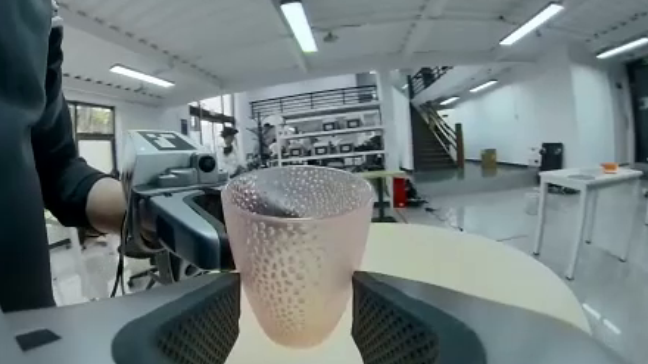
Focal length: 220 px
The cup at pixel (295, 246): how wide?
2.0 inches.
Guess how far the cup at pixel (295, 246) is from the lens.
2.9 inches.
